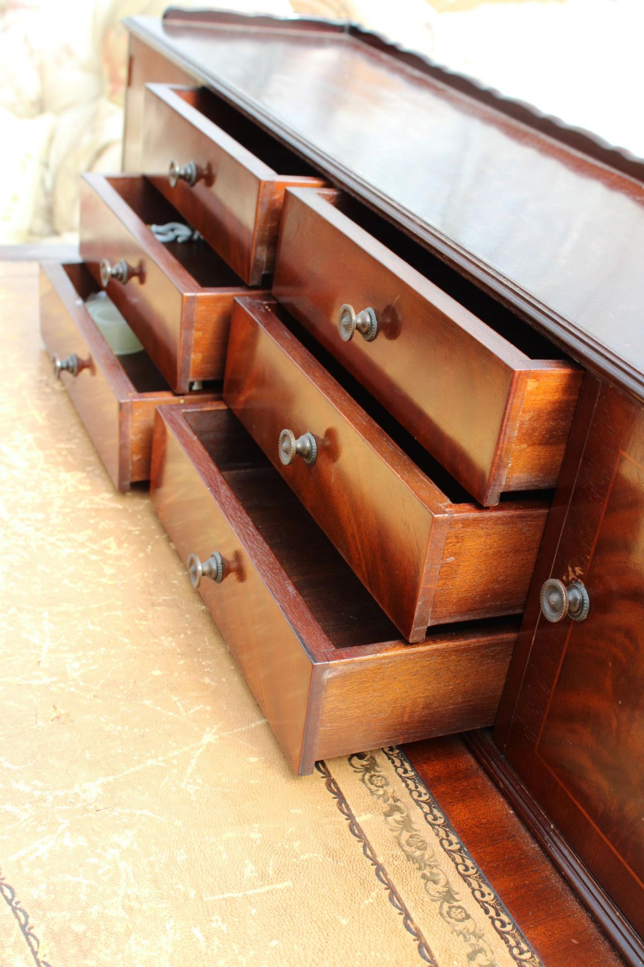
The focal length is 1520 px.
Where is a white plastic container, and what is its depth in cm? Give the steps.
Position in the image: (112, 325)
Opposite edges: (91, 295), (131, 352)
Size in the image = √((131 − 91)² + (352 − 295)²) = 70 px
Real size ≈ 4.8 cm
Distance from the camera = focal length × real size / size in the image = 1520 × 4.8 / 70 = 104.2 cm
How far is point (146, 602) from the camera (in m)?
0.817
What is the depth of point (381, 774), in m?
0.732
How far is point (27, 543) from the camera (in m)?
0.849
